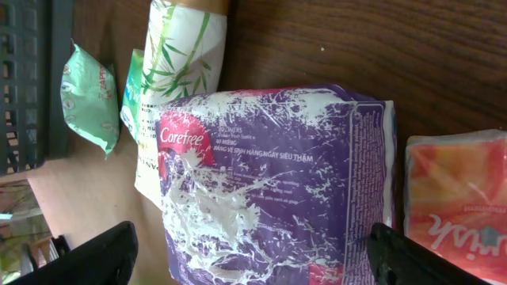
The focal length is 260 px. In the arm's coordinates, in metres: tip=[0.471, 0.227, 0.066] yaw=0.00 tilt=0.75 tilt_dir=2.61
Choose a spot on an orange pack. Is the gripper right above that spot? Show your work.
Orange pack: at (456, 170)
Going straight down, the gripper lands at: (267, 227)
Offset right in the picture ≈ 0.058 m
Offset up in the picture ≈ 0.025 m
Picture right, in the arm's axes = (cos(yaw), sin(yaw)) = (cos(0.00), sin(0.00)) = (1.000, 0.000)
Picture up, in the arm's axes = (-sin(yaw), cos(yaw)) = (0.000, 1.000)
Move = offset right · picture right + offset up · picture up = 0.058 · (1.000, 0.000) + 0.025 · (0.000, 1.000) = (0.058, 0.025) m
Goal = tip + move = (0.471, 0.227) + (0.058, 0.025) = (0.529, 0.252) m
Length of the move = √(0.058² + 0.025²) = 0.063 m
Lined up (within 0.02 m)? 0.063 ≥ 0.02, so no
